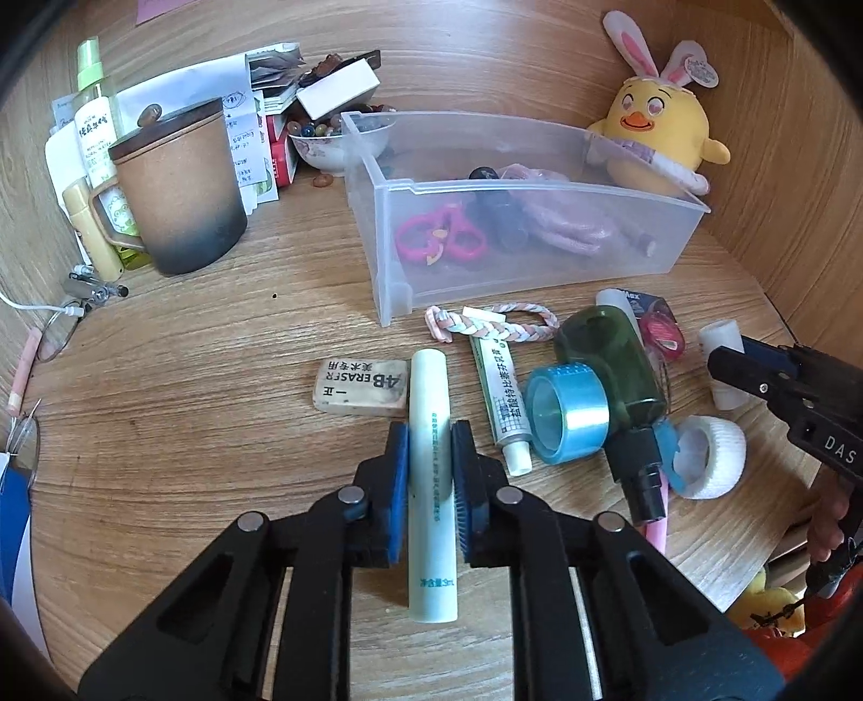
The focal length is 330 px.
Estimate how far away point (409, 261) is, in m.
0.147
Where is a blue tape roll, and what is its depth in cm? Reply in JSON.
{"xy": [564, 398], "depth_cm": 10.8}
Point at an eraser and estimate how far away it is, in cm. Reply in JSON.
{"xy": [349, 385], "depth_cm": 13.6}
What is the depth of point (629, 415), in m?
0.108
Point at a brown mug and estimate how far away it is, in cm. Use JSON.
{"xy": [175, 176], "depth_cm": 13.7}
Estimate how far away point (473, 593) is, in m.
0.095
